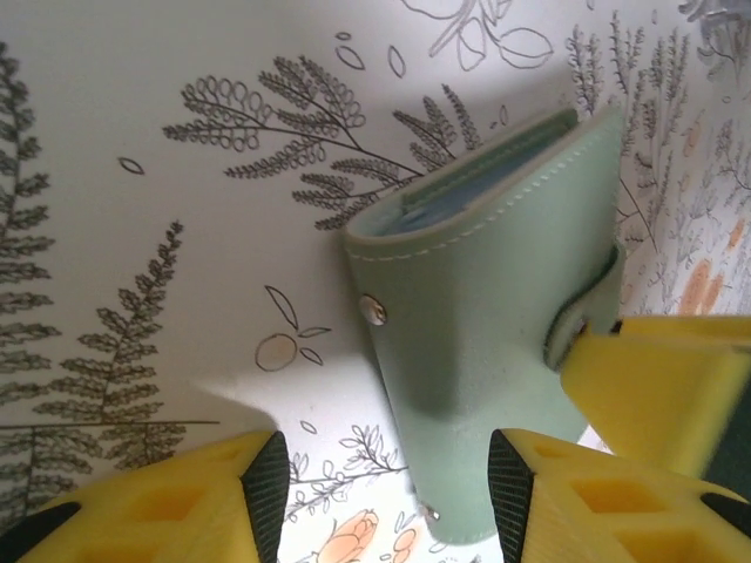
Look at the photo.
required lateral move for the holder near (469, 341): right
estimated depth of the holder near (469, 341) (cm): 9.2
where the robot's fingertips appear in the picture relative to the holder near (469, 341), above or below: below
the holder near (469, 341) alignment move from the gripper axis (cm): 1.6 to the right, then 2.1 up
